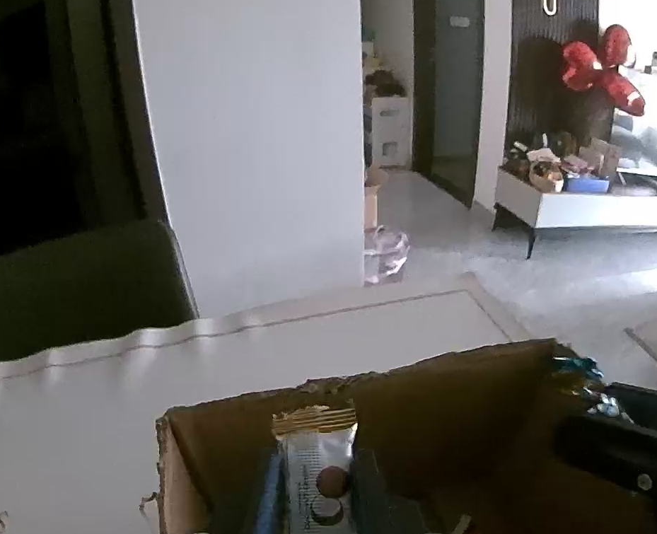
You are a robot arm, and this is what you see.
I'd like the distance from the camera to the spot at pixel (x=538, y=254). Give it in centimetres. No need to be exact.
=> 220 centimetres
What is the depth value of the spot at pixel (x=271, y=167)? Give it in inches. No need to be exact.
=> 48 inches
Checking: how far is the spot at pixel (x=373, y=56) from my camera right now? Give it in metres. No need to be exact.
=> 3.57 metres
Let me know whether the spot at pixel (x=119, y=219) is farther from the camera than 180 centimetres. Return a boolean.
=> false
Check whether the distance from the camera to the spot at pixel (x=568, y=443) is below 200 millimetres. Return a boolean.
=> true
